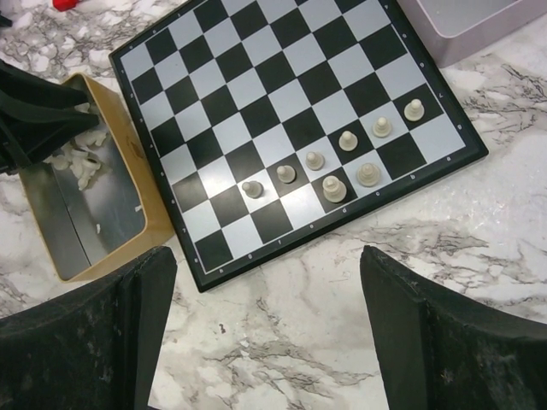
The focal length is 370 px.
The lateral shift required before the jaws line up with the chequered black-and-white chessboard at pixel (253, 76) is 1.9cm left.
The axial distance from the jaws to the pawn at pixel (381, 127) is 16.5cm.
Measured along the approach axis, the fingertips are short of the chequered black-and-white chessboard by 24.5cm.
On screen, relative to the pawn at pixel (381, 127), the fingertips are lower.
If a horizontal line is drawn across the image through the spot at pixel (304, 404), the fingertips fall above it.
